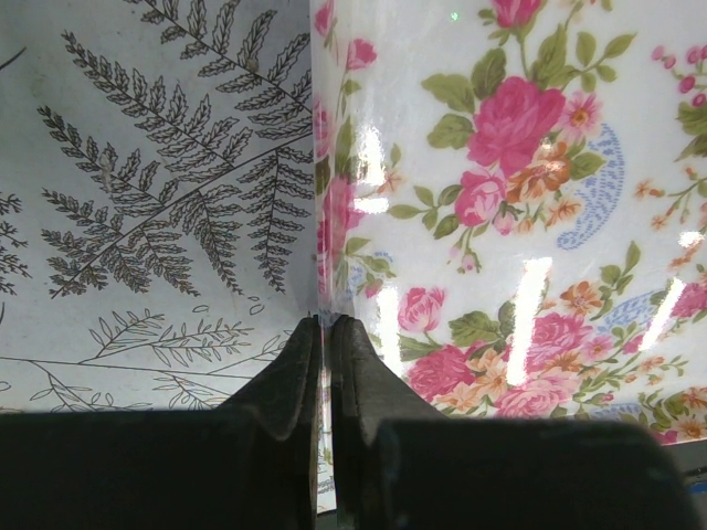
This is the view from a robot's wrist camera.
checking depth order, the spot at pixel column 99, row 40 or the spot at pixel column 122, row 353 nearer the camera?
The spot at pixel column 99, row 40.
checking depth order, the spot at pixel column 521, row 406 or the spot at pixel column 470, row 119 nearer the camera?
The spot at pixel column 470, row 119.
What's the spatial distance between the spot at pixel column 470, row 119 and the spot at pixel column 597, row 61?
1.3 in.
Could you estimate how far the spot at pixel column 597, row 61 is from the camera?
4.7 in.
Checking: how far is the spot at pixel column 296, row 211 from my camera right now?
5.2 in.
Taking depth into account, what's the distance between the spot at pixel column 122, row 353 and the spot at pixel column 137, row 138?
2.8 in.
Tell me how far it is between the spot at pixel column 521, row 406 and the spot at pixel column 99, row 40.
7.5 in.
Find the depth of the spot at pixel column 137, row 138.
4.4 in.
